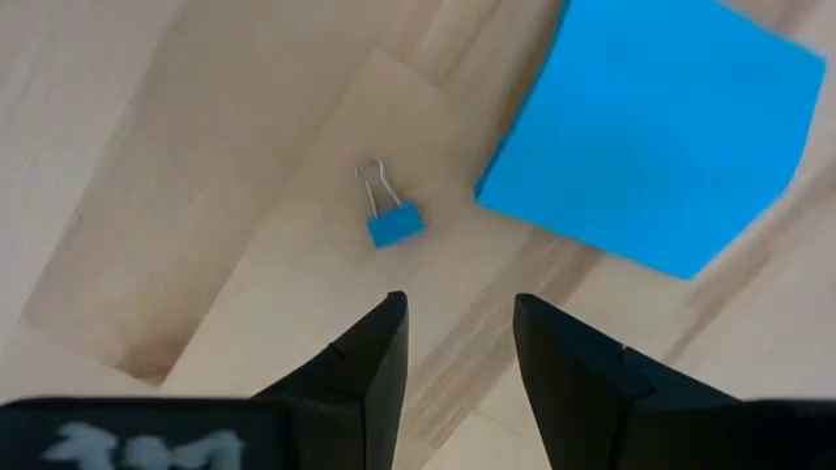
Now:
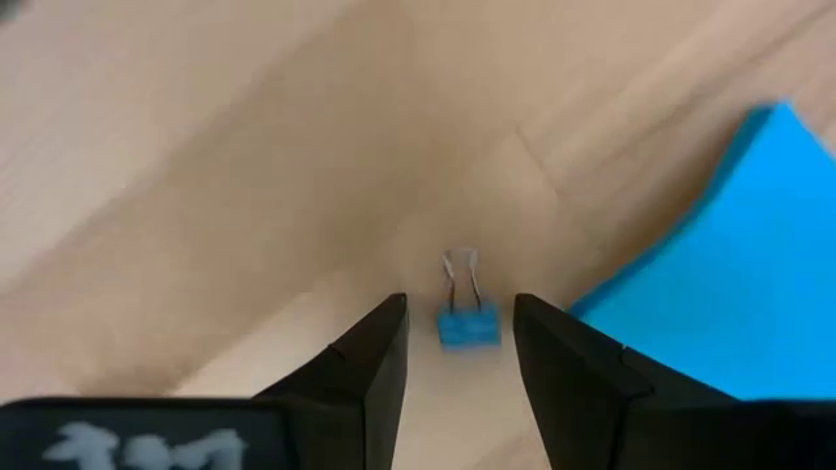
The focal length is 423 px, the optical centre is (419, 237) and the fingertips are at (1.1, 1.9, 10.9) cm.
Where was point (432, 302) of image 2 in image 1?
[358, 212]
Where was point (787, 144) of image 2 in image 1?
out of view
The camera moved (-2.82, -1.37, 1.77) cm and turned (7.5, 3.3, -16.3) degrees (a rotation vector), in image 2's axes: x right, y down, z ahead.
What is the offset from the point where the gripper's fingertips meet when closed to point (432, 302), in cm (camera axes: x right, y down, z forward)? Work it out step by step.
In image 1: (358, 212)
Lens distortion: small
With the camera's turn undone = (358, 212) rotated by (-7.5, -3.3, 16.3) degrees = (335, 247)
Disparity in x = 335 - 432 = -97 px
Pixels from centre = 335 - 419 = -84 px
Depth = (focal length * move right - pixels from centre * move ahead) / disparity = (423 * (-2.82) - (-84) * 1.77) / (-97) = (-1192.86 - (-148.68)) / (-97) = -1044.18 / (-97) = 10.8 cm
Right of the camera = (x - centre x) * depth / focal length = (432 - 419) * 10.8 / 423 = 0.3 cm
Down from the camera = (y - centre y) * depth / focal length = (302 - 237) * 10.8 / 423 = 1.7 cm
Offset = (right, down, depth) - fingertips = (0.3, 1.7, 10.8) - (1.1, 1.9, 10.9) = (-0.8, -0.2, -0.1) cm
Between the fingers? yes
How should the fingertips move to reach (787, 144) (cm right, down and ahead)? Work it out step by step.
In image 1: out of view, so can't triangulate
Estimated depth ≈ 9.6 cm
Right of the camera = (x - centre x) * depth / focal length = (787 - 419) * 9.6 / 423 = 8.4 cm
Down from the camera = (y - centre y) * depth / focal length = (144 - 237) * 9.6 / 423 = -2.1 cm
Offset = (right, down, depth) - fingertips = (8.4, -2.1, 9.6) - (1.1, 1.9, 10.9) = (7.3, -4.0, -1.3) cm
Between the fingers? no
